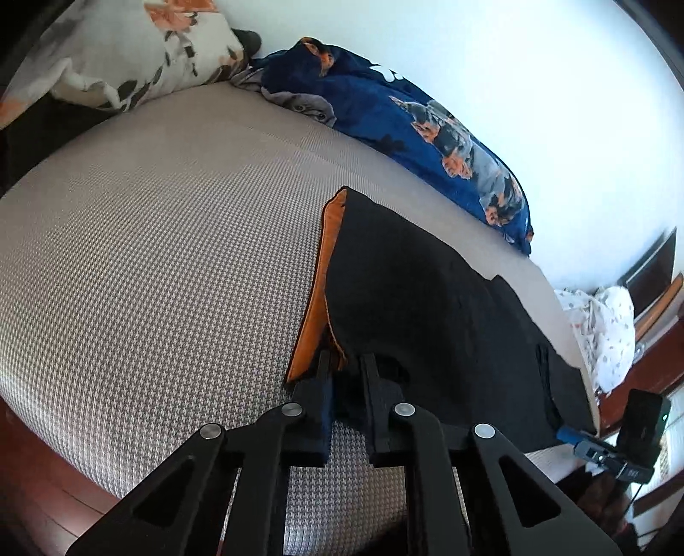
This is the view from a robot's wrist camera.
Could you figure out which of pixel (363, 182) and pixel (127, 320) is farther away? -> Pixel (363, 182)
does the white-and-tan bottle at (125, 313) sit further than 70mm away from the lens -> I can't find the white-and-tan bottle in this picture.
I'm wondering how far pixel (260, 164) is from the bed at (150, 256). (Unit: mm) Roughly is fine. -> Approx. 151mm
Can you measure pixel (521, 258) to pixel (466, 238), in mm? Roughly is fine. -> Approx. 390mm
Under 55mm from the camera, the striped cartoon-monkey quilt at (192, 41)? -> I can't answer that: there isn't a striped cartoon-monkey quilt in the photo.
